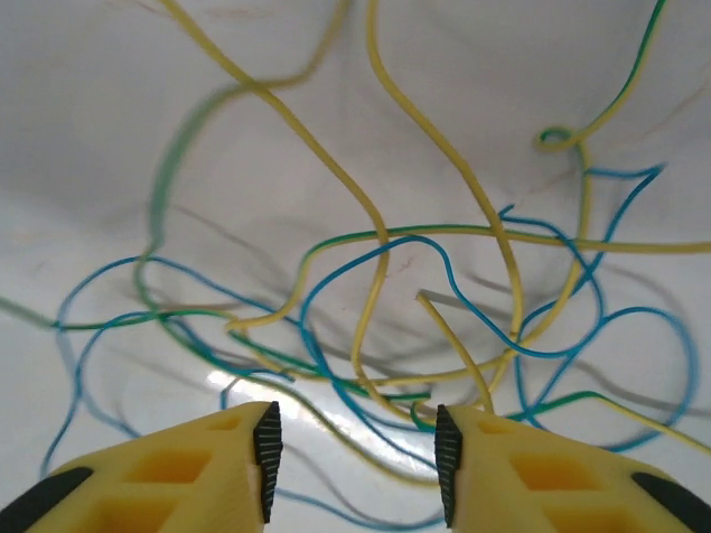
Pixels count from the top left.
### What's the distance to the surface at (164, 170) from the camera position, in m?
0.182

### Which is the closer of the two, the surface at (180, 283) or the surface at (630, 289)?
surface at (630, 289)

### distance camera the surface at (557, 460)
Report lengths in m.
0.072

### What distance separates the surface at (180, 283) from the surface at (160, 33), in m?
0.102

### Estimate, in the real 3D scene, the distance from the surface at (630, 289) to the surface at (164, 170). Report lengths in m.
0.185

